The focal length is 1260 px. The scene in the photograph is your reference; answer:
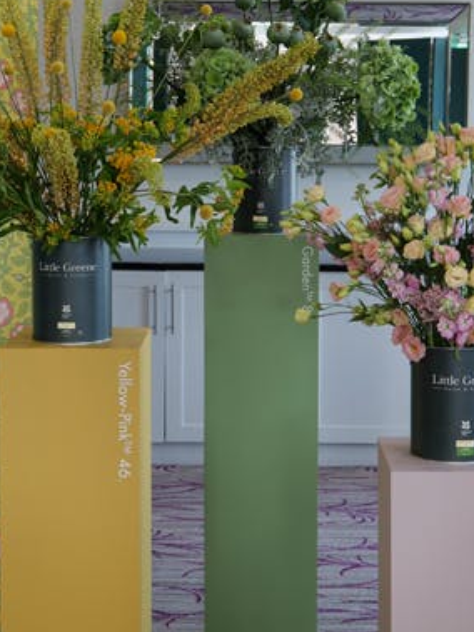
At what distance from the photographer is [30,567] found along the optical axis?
2698mm

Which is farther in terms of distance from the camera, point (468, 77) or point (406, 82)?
point (468, 77)

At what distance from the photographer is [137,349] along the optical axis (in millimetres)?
2671

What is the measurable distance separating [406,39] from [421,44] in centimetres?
8

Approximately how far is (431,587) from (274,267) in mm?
1097

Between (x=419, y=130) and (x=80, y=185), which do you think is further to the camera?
(x=419, y=130)

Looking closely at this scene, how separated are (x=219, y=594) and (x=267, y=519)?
0.24 m

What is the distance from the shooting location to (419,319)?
2.48 meters

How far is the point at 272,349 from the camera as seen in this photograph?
3307 millimetres

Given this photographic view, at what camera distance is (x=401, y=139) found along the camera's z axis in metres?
5.44

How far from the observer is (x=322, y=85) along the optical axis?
3.25 m

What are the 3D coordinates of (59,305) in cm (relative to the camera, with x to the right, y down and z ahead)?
(-38, -2, 269)

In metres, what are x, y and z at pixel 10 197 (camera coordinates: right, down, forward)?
(-0.46, -0.24, 2.57)

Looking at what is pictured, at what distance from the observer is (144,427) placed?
275 centimetres

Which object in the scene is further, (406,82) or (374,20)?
(374,20)

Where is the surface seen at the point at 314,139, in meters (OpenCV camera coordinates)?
(0.21, -0.47, 3.34)

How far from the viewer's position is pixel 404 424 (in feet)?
18.9

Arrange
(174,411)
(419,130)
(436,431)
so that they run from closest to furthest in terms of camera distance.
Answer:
(436,431) → (419,130) → (174,411)

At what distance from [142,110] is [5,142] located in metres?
0.30

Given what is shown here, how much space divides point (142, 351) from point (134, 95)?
312cm

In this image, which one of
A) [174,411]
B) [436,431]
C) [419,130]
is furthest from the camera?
[174,411]

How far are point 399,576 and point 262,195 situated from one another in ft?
4.06

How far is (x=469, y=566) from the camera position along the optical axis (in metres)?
2.44
